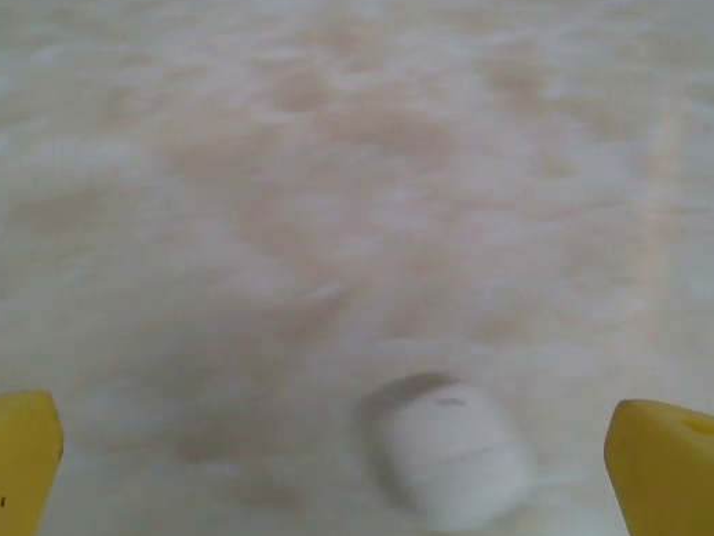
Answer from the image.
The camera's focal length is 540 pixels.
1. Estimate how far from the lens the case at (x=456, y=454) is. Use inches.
Approx. 7.4 in.
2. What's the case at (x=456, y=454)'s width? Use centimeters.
Approx. 4.9 cm.
